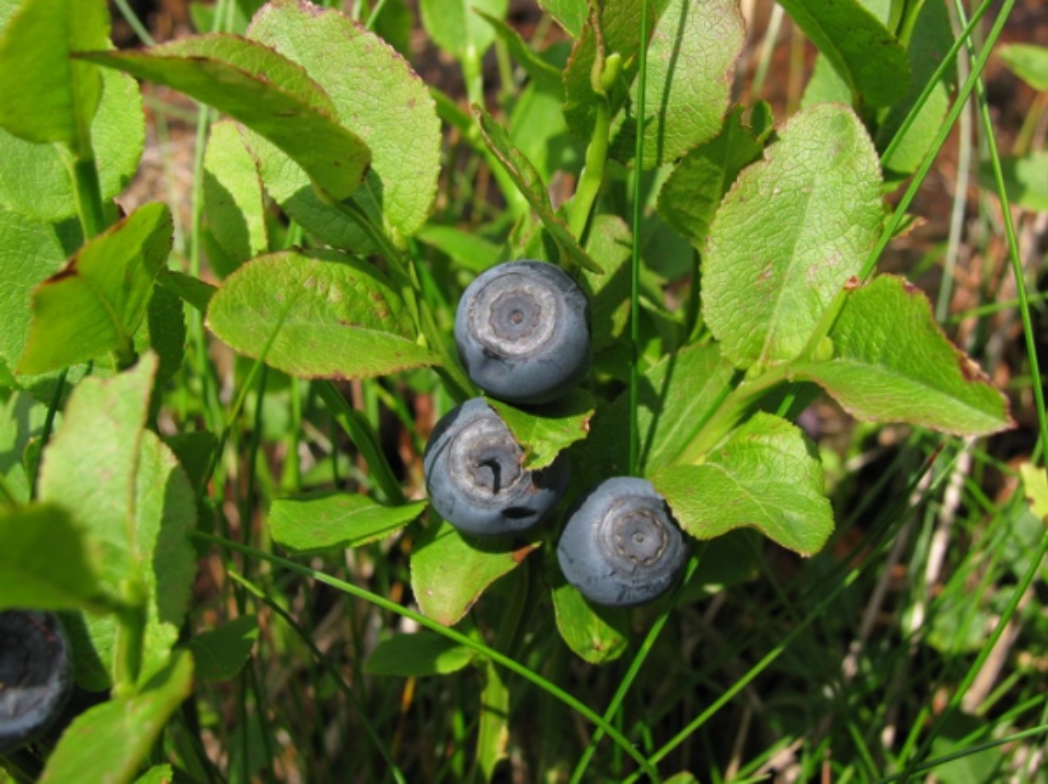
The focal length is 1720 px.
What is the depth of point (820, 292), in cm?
10.3
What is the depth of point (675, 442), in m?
0.111
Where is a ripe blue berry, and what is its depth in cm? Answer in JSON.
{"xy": [486, 475], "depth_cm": 10.0}
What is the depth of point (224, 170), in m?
0.112
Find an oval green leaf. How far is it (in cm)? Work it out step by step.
Position in the image: (259, 100)
Opposite edges: (81, 55), (367, 163)
Size in pixels = sqrt((367 - 81)^2 + (163 - 55)^2) = 306 px
Real size: about 1.6 cm
Distance from the camera = focal length * real size / size in pixels = 1720 * 1.6 / 306 = 9.0 cm
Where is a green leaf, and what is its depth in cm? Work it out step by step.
Position in the image: (124, 505)
Opposite edges: (96, 379), (163, 662)
Size in pixels = sqrt((163 - 96)^2 + (662 - 379)^2) = 291 px
Real size: about 1.4 cm
Distance from the camera = focal length * real size / size in pixels = 1720 * 1.4 / 291 = 8.3 cm
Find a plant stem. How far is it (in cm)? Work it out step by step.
Position in the image: (413, 301)
Opposite edges: (350, 199), (470, 397)
Size in pixels = sqrt((470 - 350)^2 + (397 - 199)^2) = 232 px
Real size: about 1.4 cm
Distance from the camera = focal length * real size / size in pixels = 1720 * 1.4 / 232 = 10.4 cm
